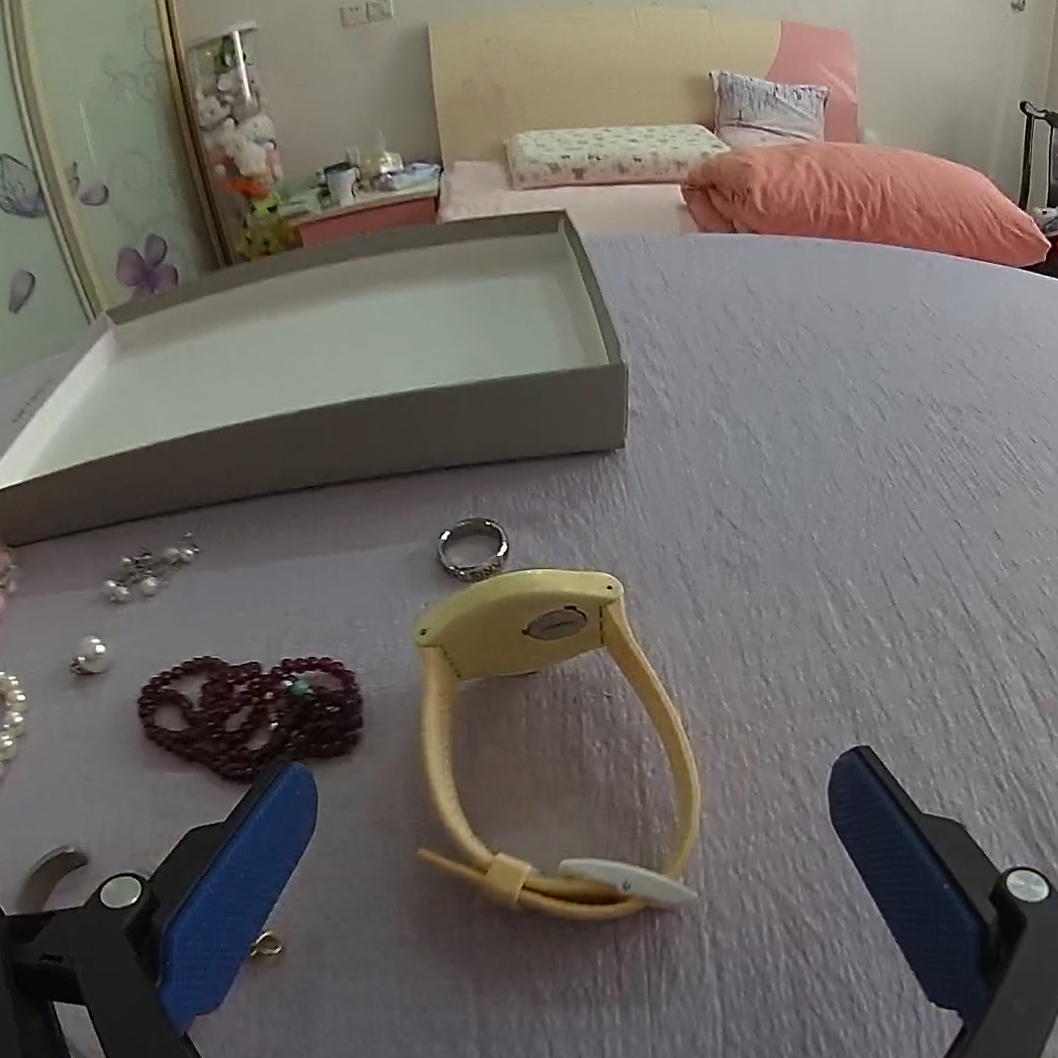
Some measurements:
how wide would u say the pale yellow watch is
(Unit: metres) Number only.
Answer:
0.054
